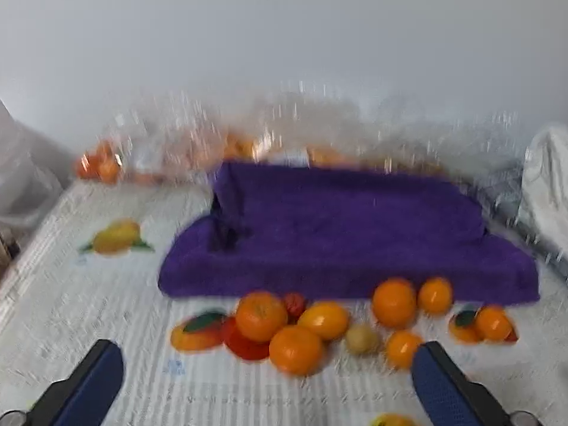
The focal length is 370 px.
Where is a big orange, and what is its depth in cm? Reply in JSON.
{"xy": [261, 313], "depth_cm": 27.6}
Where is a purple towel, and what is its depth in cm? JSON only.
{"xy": [281, 229], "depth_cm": 40.6}
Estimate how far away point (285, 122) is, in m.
0.508
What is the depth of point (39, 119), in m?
0.549
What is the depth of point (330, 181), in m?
0.481
